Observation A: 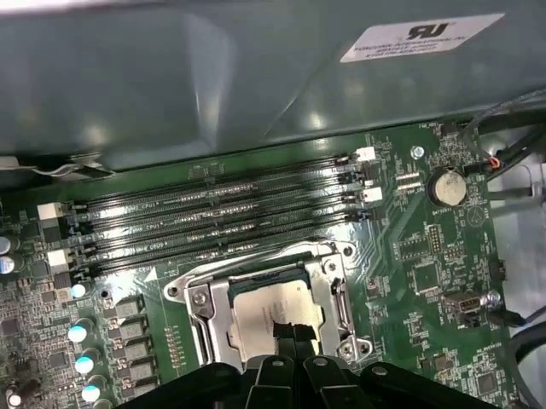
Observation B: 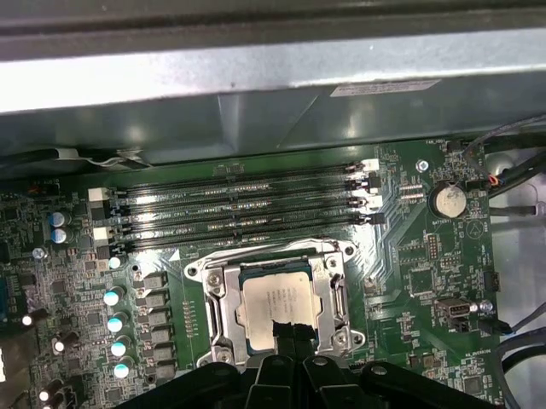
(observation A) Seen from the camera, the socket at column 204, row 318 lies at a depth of 0.169 m.
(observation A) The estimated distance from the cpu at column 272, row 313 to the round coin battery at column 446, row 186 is 0.122 m.
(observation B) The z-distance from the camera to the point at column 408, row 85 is 0.097 m.
